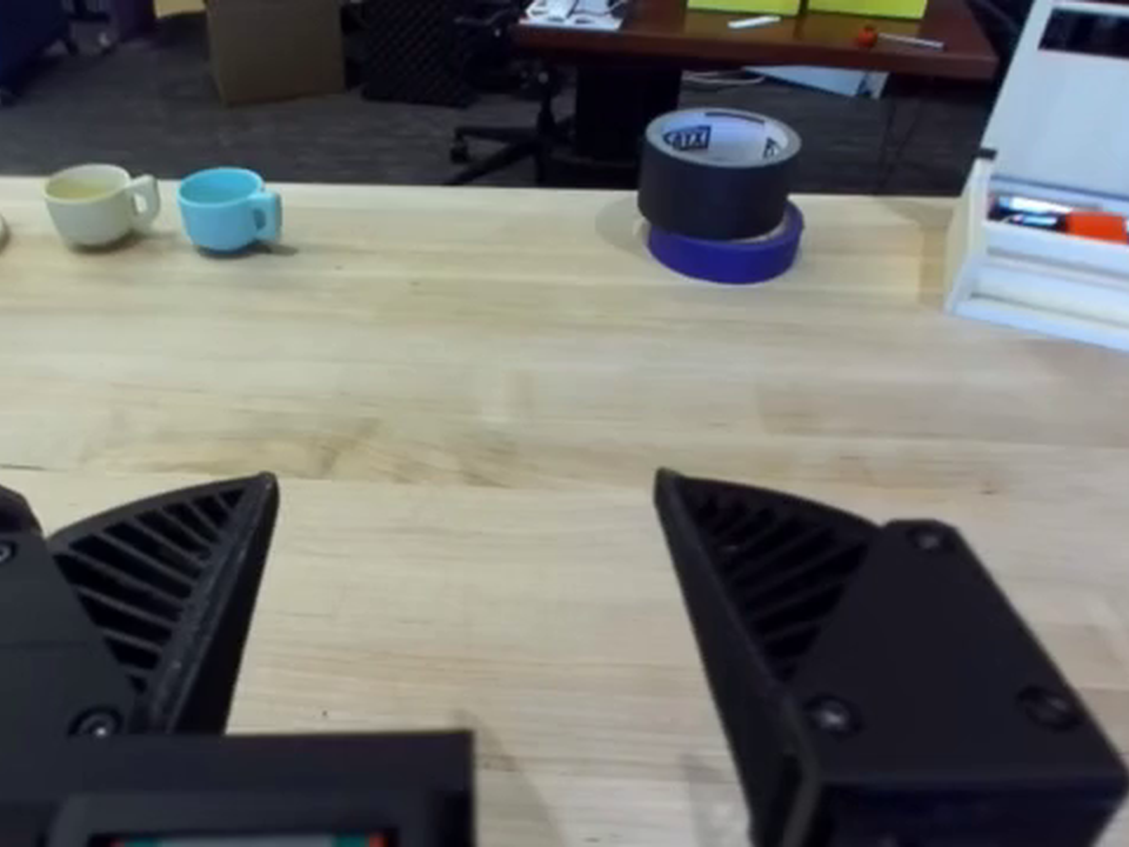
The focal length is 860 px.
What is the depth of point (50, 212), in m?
0.555
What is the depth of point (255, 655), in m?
0.334
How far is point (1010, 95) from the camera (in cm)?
52.5
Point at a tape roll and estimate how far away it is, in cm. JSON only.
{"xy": [704, 187], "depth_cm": 50.9}
